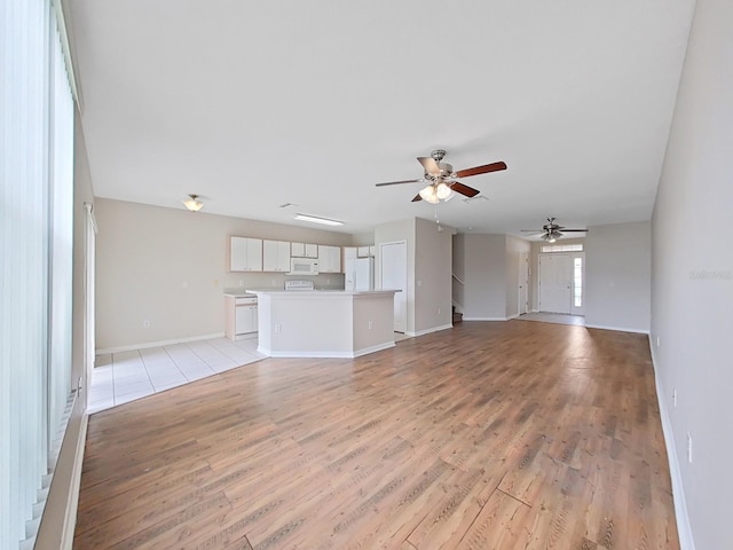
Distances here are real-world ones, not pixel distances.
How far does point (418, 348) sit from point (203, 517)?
416 cm

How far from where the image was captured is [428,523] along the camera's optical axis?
1.63 meters

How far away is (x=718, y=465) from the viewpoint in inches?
42.5

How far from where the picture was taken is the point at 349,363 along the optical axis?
448 cm

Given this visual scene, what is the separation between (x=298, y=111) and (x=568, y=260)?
33.5ft

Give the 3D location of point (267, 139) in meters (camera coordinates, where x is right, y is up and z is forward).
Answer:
(-0.93, 1.27, 2.83)

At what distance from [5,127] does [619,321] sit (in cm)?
940

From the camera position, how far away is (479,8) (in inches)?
57.0

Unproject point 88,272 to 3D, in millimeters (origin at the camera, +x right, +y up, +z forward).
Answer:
(-3316, 34, 3621)

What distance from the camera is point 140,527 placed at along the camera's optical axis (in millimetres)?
1623

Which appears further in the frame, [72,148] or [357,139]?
[357,139]

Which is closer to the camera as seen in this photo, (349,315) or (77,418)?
(77,418)

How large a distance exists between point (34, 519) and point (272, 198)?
4.49 metres

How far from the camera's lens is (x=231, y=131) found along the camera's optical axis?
8.82 ft

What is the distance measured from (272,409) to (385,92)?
9.69 feet

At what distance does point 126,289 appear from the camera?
17.1ft

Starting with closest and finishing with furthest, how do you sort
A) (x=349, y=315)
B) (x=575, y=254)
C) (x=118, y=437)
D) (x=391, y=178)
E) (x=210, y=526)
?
(x=210, y=526)
(x=118, y=437)
(x=391, y=178)
(x=349, y=315)
(x=575, y=254)

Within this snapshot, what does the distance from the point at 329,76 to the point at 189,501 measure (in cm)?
276

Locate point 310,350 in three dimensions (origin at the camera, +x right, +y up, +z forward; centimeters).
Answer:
(-89, -120, 486)

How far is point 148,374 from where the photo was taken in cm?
403

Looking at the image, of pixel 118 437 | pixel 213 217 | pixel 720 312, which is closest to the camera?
pixel 720 312

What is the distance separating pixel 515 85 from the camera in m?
2.02

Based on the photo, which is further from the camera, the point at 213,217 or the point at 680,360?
the point at 213,217
